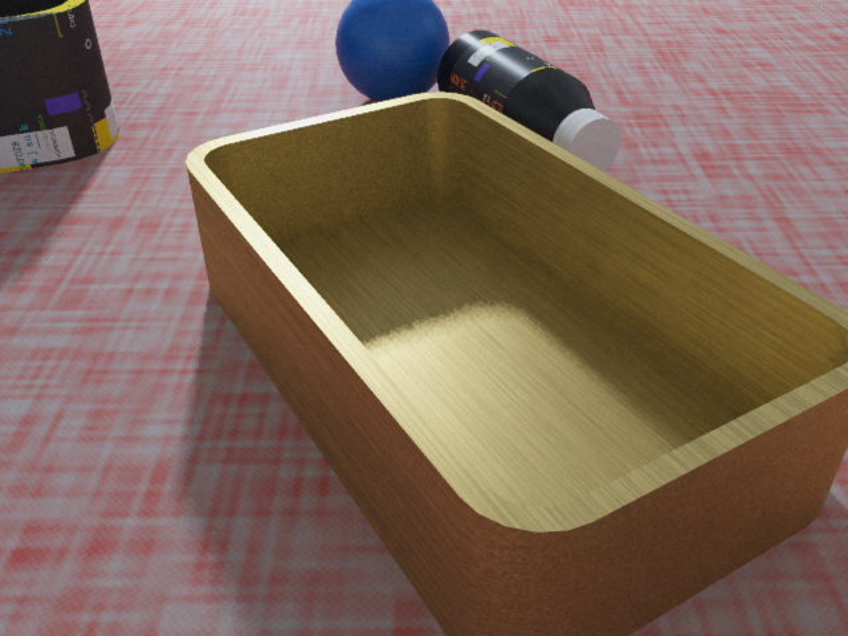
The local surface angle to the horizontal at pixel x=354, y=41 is 74°.
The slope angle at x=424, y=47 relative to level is 78°.
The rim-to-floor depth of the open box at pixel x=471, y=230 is 1.9 inches.
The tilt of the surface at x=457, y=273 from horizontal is 0°.
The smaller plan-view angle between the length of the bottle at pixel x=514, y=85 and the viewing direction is 26°.
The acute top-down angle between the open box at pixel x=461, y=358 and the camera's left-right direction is 59°.
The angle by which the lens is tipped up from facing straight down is 54°.
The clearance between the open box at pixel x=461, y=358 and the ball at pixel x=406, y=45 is 4.0 inches.
